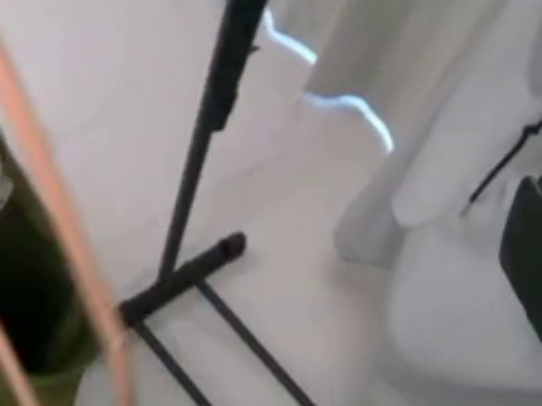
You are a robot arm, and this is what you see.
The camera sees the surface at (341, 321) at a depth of 1361 millimeters.
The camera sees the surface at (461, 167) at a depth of 694 millimeters.
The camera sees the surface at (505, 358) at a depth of 552 millimeters.
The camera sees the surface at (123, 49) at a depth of 1619 millimeters.
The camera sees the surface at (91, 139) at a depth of 1445 millimeters.
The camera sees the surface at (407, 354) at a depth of 689 millimeters.
